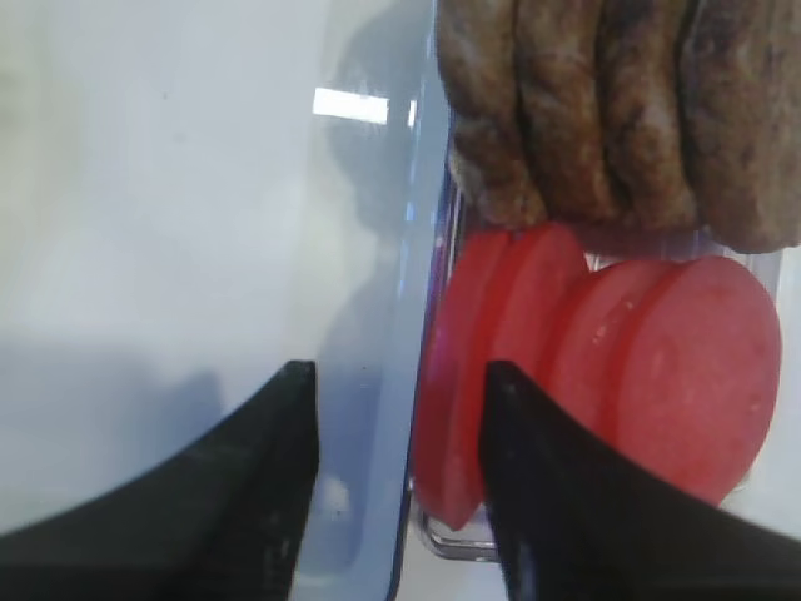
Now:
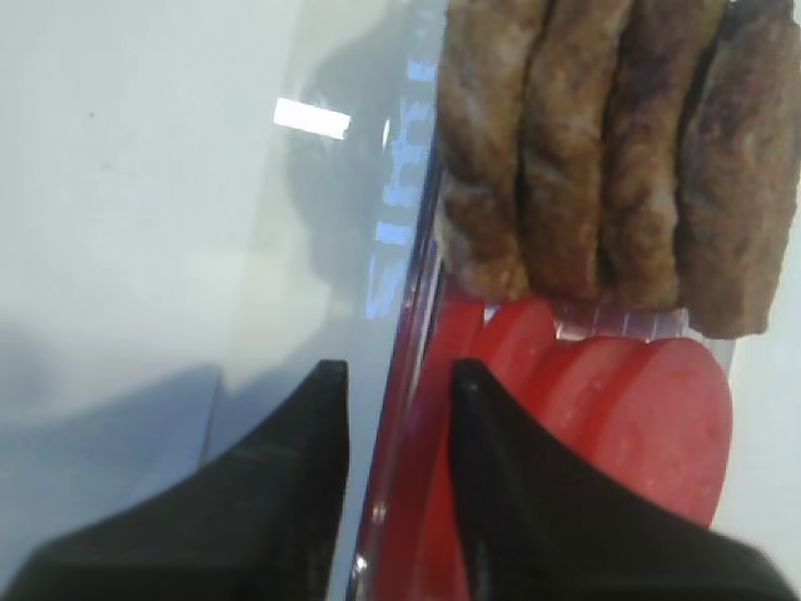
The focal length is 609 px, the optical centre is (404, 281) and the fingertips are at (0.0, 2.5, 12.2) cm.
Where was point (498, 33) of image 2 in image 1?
out of view
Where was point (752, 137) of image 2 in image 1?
[746, 48]
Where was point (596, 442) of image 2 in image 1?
[627, 356]
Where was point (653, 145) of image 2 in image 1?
[642, 65]
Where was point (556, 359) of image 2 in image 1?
[583, 280]
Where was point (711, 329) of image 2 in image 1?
[735, 242]
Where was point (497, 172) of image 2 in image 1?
[494, 103]
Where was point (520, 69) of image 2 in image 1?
[507, 9]
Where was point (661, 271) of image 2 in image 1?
[669, 184]
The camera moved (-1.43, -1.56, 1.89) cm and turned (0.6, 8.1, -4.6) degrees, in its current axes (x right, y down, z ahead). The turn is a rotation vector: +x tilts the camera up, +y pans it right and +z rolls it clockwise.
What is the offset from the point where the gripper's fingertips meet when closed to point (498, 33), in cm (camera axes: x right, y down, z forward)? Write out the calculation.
In image 1: out of view, so can't triangulate
Estimated depth: about 11.4 cm
Right of the camera = (x - centre x) * depth / focal length = (498 - 404) * 11.4 / 609 = 1.8 cm
Down from the camera = (y - centre y) * depth / focal length = (33 - 281) * 11.4 / 609 = -4.6 cm
Offset = (right, down, depth) - fingertips = (1.8, -4.6, 11.4) - (0.0, 2.5, 12.2) = (1.8, -7.1, -0.8) cm
Would the fingertips close on that exact spot? no
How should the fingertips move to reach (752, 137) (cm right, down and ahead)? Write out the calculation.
In image 1: (746, 48)
Lens distortion: small
Corrected for the turn = (746, 48) rotated by (-0.6, -8.1, 4.6) degrees = (655, 93)
Shift in x = 655 - 752 = -97 px
Pixels from centre = 655 - 404 = 251 px
Depth = (focal length * move right - pixels from centre * move ahead) / shift = (609 * (-1.43) - 251 * 1.89) / (-97) = (-870.87 - 474.39) / (-97) = -1345.26 / (-97) = 13.9 cm
Right of the camera = (x - centre x) * depth / focal length = (752 - 404) * 13.9 / 609 = 7.9 cm
Down from the camera = (y - centre y) * depth / focal length = (137 - 281) * 13.9 / 609 = -3.3 cm
Offset = (right, down, depth) - fingertips = (7.9, -3.3, 13.9) - (0.0, 2.5, 12.2) = (7.9, -5.8, 1.7) cm
Would the fingertips close on that exact spot? no
